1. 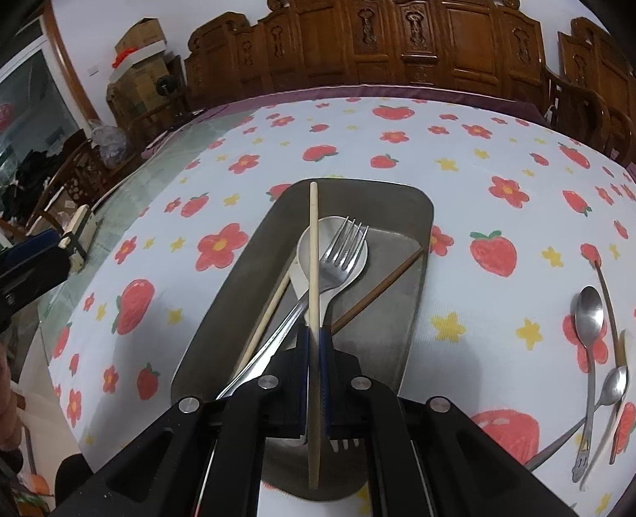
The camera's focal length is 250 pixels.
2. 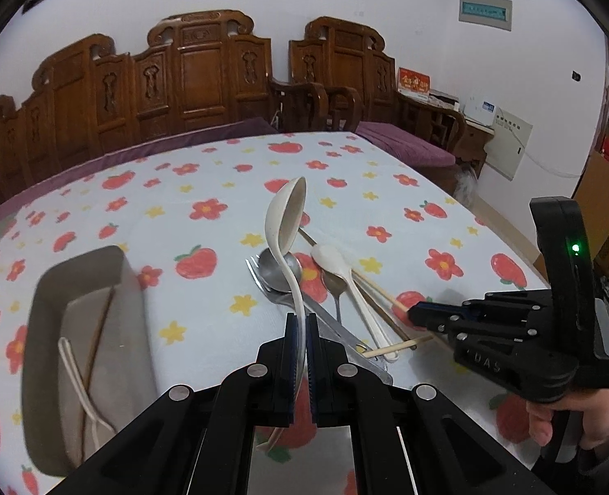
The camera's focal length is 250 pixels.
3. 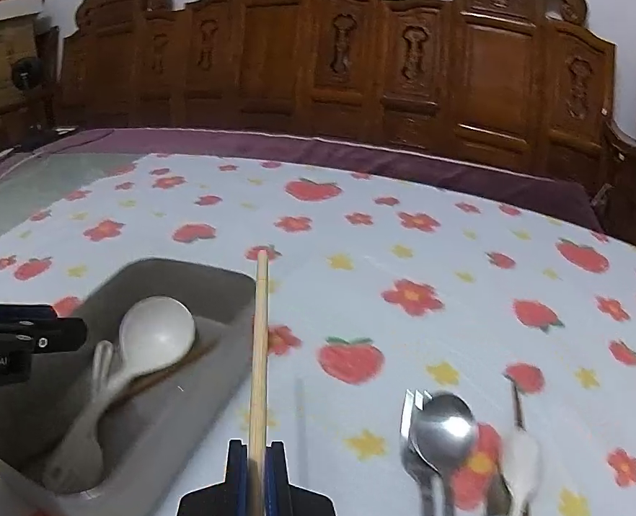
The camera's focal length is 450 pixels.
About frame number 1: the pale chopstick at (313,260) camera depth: 147 millimetres.
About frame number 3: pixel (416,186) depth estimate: 665 millimetres.
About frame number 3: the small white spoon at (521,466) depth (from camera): 227 millimetres.
